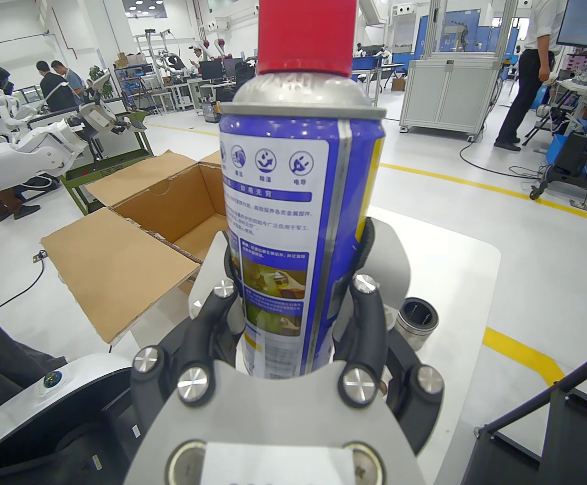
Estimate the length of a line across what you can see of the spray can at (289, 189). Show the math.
Actual span ≈ 5.6 cm
Edges: (224, 189), (372, 189)
Span in the image = 372 - 224 = 148 px
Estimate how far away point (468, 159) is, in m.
2.205
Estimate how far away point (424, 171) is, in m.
2.110
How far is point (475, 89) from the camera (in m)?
2.280
